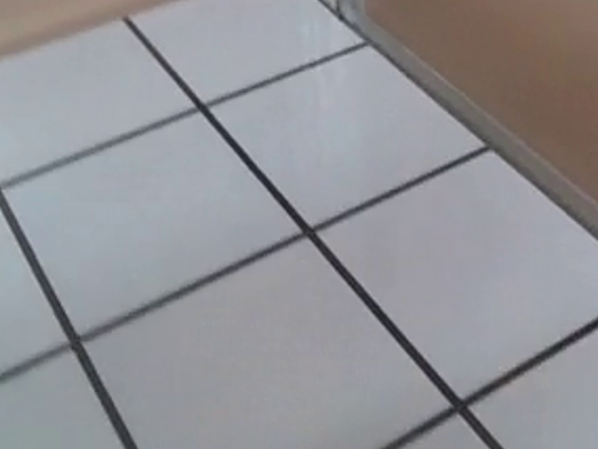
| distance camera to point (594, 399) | 275 mm |
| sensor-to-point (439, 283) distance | 317 mm |
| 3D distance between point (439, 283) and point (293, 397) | 74 mm |
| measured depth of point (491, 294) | 311 mm |
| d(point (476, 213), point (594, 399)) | 97 mm |
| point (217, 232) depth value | 345 mm |
